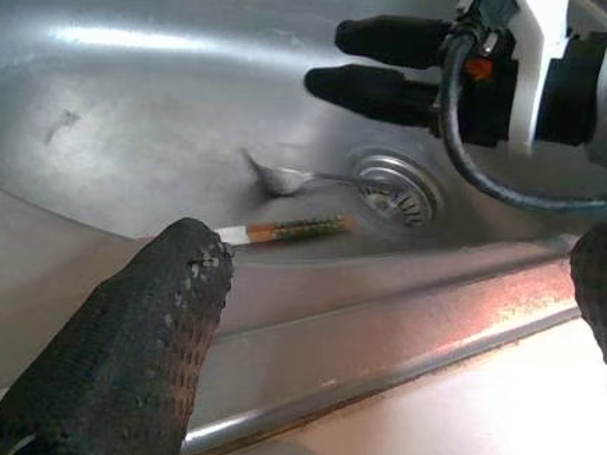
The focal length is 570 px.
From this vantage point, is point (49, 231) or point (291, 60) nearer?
point (49, 231)

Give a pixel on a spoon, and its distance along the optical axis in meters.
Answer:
(294,174), 0.456 meters

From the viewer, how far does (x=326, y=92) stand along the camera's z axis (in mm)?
292

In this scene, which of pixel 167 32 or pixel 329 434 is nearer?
pixel 329 434

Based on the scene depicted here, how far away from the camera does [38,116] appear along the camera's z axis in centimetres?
39.1

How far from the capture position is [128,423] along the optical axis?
6.6cm

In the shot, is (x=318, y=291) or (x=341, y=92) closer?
(x=318, y=291)

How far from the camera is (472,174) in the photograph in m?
0.196

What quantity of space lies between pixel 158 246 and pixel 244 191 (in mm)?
342

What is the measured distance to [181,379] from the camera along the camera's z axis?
0.255ft

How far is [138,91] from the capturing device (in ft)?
1.435

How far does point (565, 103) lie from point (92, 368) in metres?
0.223

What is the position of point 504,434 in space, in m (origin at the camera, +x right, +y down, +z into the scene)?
(0.051, 0.053, 0.140)

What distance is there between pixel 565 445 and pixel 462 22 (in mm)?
138

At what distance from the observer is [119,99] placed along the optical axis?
42.7 cm

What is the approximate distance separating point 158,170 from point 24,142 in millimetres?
86

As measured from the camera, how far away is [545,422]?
0.146 metres

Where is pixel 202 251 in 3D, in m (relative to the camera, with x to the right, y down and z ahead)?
(-0.016, 0.004, 0.089)
